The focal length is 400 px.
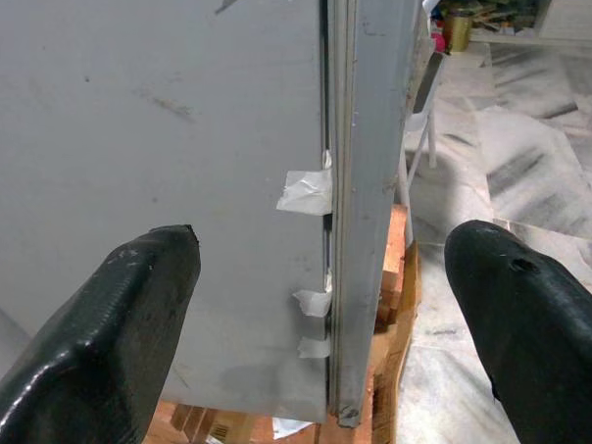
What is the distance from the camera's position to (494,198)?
124.5 centimetres

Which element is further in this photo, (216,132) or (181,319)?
(216,132)

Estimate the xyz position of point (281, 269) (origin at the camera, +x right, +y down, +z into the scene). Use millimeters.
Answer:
(-12, 38, 320)

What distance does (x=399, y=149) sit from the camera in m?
0.234

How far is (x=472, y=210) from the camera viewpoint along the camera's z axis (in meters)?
1.209

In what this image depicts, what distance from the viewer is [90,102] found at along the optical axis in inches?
9.53

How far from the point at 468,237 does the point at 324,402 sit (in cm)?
48.4

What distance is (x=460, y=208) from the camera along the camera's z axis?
121.4 cm

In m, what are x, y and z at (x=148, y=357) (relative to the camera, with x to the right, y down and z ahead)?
(-0.026, 0.024, 0.070)

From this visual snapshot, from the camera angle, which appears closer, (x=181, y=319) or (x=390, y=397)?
(x=181, y=319)

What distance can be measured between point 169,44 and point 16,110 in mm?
129

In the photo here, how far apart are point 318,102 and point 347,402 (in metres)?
0.431

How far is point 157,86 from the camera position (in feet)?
0.737

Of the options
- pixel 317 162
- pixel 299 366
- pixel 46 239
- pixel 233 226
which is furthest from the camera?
pixel 299 366

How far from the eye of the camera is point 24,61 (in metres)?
0.231

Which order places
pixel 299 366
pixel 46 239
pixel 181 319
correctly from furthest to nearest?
pixel 299 366, pixel 46 239, pixel 181 319

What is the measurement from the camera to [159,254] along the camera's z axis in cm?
7.8

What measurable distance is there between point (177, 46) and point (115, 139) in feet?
0.284

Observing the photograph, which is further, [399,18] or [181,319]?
[399,18]

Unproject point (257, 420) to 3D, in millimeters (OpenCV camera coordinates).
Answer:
(-61, 312, 620)

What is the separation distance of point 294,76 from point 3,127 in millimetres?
211

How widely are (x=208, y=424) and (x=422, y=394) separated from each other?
43.4 centimetres

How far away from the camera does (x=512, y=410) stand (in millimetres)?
75
